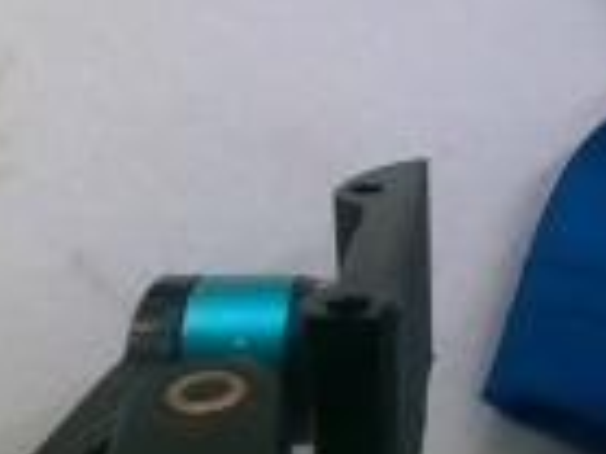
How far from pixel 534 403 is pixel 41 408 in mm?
61

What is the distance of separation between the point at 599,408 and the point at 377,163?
48mm

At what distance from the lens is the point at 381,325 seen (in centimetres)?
7.6

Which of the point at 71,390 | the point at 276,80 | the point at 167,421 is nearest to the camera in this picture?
the point at 167,421

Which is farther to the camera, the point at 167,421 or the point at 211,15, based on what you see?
the point at 211,15

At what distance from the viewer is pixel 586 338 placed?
127 millimetres

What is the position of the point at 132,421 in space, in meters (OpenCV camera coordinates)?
(-0.012, 0.014, 0.070)

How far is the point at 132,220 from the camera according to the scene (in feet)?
0.438

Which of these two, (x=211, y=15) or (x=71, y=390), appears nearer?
(x=71, y=390)

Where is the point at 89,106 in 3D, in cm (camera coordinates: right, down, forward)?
(-2.9, -1.7, 14.2)

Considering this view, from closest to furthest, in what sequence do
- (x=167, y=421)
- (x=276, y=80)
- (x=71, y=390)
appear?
(x=167, y=421) < (x=71, y=390) < (x=276, y=80)

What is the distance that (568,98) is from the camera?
14.8cm

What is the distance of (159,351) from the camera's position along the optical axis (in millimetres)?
84

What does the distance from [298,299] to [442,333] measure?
0.160ft

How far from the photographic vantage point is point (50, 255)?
131 mm

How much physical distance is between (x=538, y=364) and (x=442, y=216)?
26 millimetres

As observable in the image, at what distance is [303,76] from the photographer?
0.482 ft

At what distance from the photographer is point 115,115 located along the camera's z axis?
0.465 feet

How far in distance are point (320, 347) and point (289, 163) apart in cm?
6.5

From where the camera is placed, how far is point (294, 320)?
0.271 ft

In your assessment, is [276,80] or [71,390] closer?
[71,390]

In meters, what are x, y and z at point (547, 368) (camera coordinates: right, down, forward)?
(0.033, 0.019, 0.124)

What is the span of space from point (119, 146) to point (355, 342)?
2.83 inches
